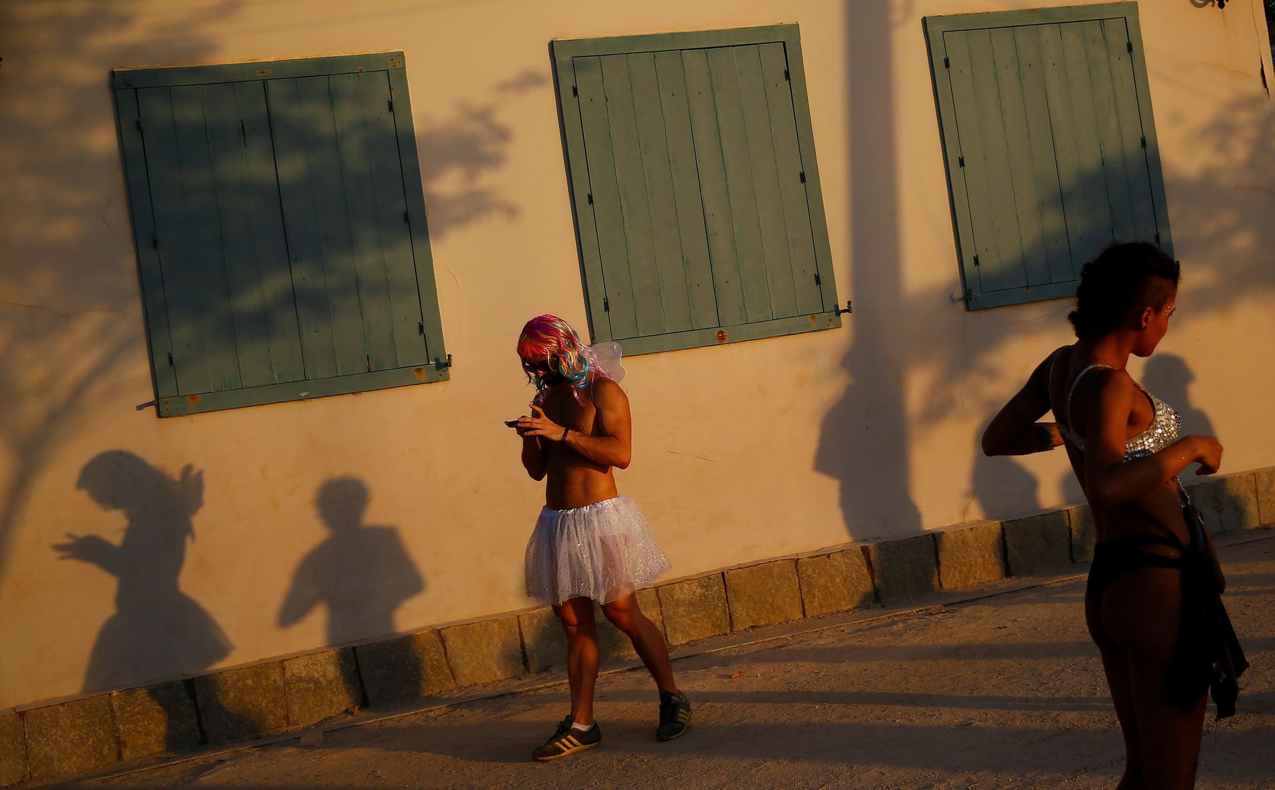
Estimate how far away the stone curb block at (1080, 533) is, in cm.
677.3
